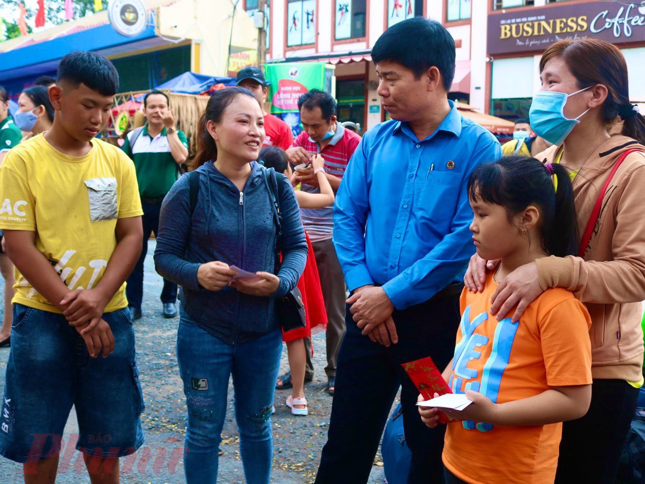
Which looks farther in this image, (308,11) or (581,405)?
(308,11)

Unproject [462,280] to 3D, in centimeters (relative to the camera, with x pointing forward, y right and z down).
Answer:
(250, 57, 16)

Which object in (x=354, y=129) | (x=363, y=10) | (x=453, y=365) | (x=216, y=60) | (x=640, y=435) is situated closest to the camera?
(x=453, y=365)

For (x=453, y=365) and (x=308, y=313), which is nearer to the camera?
(x=453, y=365)

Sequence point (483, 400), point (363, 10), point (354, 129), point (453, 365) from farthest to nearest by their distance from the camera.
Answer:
point (363, 10) → point (354, 129) → point (453, 365) → point (483, 400)

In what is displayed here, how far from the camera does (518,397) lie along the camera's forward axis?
183cm

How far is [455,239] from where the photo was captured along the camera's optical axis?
2348mm

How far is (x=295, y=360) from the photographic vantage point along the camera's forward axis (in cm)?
413

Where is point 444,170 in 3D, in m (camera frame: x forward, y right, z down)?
(2.42, 0.48, -0.28)

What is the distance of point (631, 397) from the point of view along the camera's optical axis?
2.04m

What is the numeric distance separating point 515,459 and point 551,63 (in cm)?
137

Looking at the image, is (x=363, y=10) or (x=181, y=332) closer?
(x=181, y=332)

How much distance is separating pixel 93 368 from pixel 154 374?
7.75 feet

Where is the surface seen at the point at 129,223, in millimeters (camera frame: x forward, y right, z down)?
(2688, -842, -81)

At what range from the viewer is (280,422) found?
13.2 feet

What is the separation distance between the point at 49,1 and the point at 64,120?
141 feet

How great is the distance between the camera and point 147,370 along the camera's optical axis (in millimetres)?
4893

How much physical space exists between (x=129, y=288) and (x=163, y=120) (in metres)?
1.68

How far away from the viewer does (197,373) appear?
2525mm

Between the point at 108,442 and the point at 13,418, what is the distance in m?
0.38

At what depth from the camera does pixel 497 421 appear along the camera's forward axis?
1.79m

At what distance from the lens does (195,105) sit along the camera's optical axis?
10.3 m

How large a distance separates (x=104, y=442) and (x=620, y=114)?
2370 mm
